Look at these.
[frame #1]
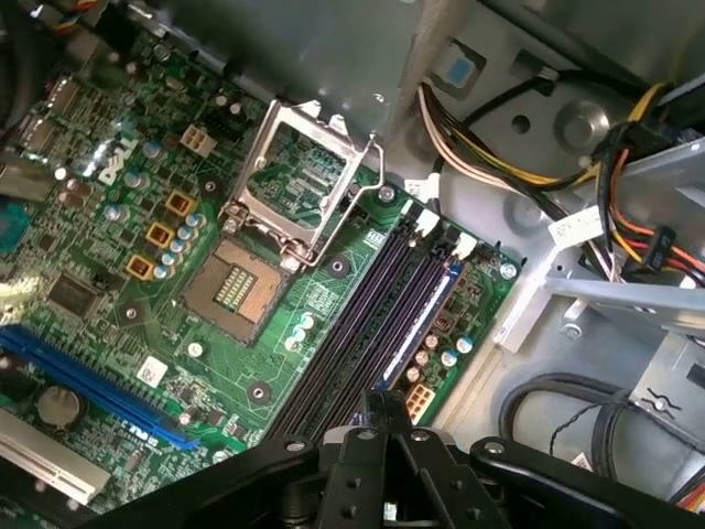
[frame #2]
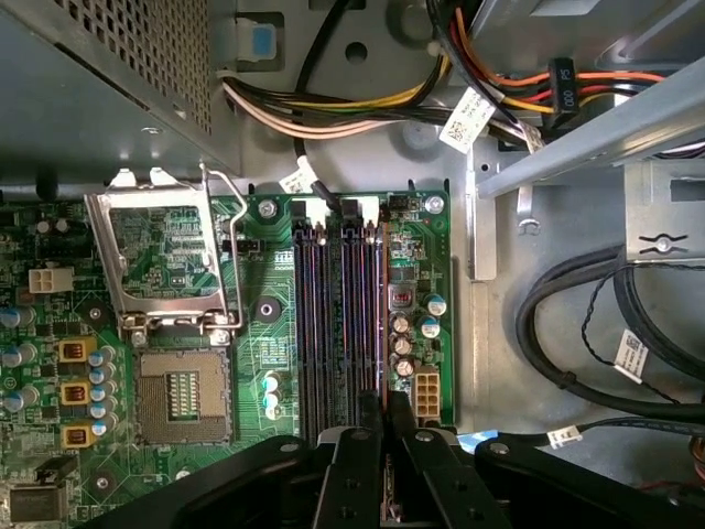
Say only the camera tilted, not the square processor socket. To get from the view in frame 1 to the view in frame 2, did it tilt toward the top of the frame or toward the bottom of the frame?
toward the top of the frame

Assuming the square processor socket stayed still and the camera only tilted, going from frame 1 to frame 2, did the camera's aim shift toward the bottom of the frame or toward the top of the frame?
toward the top of the frame

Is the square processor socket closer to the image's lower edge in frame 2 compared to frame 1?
yes

